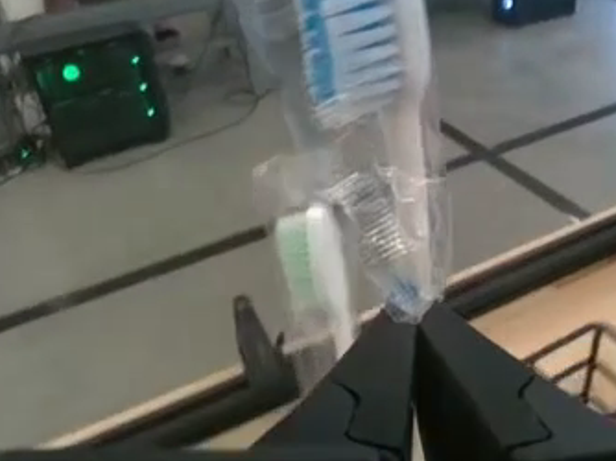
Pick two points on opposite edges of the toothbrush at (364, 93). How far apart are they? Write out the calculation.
Real size ≈ 1.5 cm
Edges: (313, 101), (427, 84)
Size in pixels = √((427 − 313)² + (101 − 84)²) = 115 px
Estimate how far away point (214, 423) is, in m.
0.33
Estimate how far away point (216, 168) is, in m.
2.49
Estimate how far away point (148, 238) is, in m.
2.10
